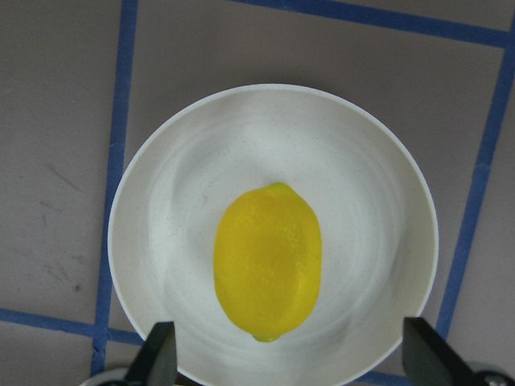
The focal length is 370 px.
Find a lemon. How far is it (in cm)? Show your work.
Pixel: (267, 260)
Edges: (267, 186), (267, 341)
Apparent size = 341 - 186 = 155 px
Actual size ~ 8.5 cm
Depth = focal length * actual size / apparent size = 370 * 8.5 / 155 = 20.3 cm
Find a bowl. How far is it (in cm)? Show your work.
Pixel: (245, 138)
Edges: (108, 235), (437, 235)
Apparent size = 437 - 108 = 329 px
Actual size ~ 19.6 cm
Depth = focal length * actual size / apparent size = 370 * 19.6 / 329 = 22.0 cm
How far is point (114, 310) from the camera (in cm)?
26.6
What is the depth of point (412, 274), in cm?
23.4
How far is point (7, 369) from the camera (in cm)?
27.8
